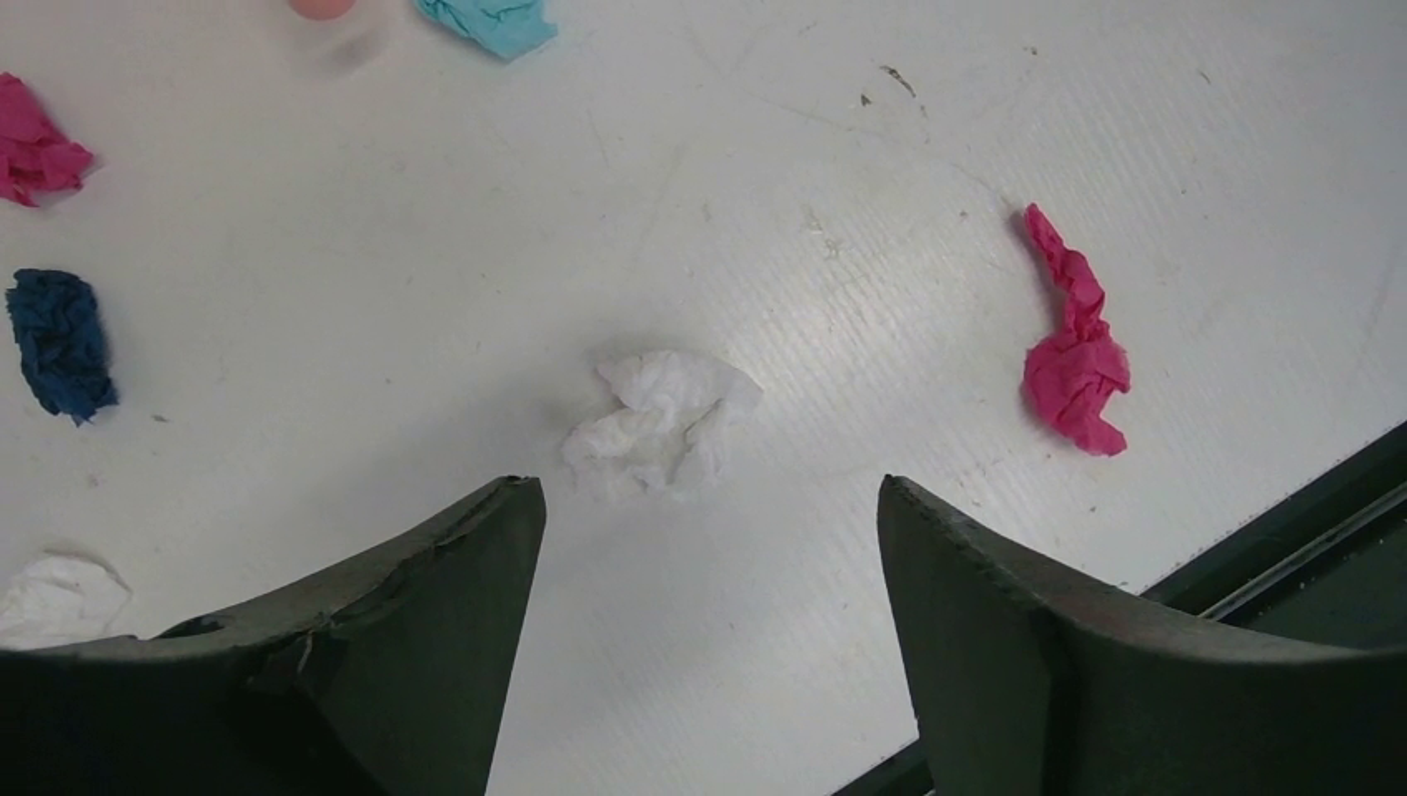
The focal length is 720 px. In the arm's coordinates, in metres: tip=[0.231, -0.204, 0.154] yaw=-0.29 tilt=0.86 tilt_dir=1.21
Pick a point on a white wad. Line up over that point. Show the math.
White wad: pixel (662, 423)
Where the gripper would land: (681, 446)
Error right in the image: about -0.007 m
Error up in the image: about 0.009 m
Image right, in the arm's axes = (cos(yaw), sin(yaw)) = (cos(-0.29), sin(-0.29)) = (0.958, -0.286)
Image up, in the arm's axes = (-sin(yaw), cos(yaw)) = (0.286, 0.958)
Move = error right * image right + error up * image up = -0.007 * (0.958, -0.286) + 0.009 * (0.286, 0.958) = (-0.004, 0.011) m
Target = tip + move = (0.231, -0.204) + (-0.004, 0.011) = (0.227, -0.193) m
Length of the move = sqrt((-0.004)^2 + 0.011^2) = 0.012 m
Lined up before the move (within 0.02 m)? 0.012 < 0.02, so yes
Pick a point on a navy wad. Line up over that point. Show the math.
Navy wad: pixel (58, 344)
Where the gripper would land: (681, 446)
Error right in the image: about -0.233 m
Error up in the image: about 0.039 m
Image right, in the arm's axes = (cos(yaw), sin(yaw)) = (cos(-0.29), sin(-0.29)) = (0.958, -0.286)
Image up, in the arm's axes = (-sin(yaw), cos(yaw)) = (0.286, 0.958)
Move = error right * image right + error up * image up = -0.233 * (0.958, -0.286) + 0.039 * (0.286, 0.958) = (-0.212, 0.104) m
Target = tip + move = (0.231, -0.204) + (-0.212, 0.104) = (0.019, -0.100) m
Length of the move = sqrt((-0.212)^2 + 0.104^2) = 0.236 m
Lined up before the move (within 0.02 m)? 0.236 >= 0.02, so no
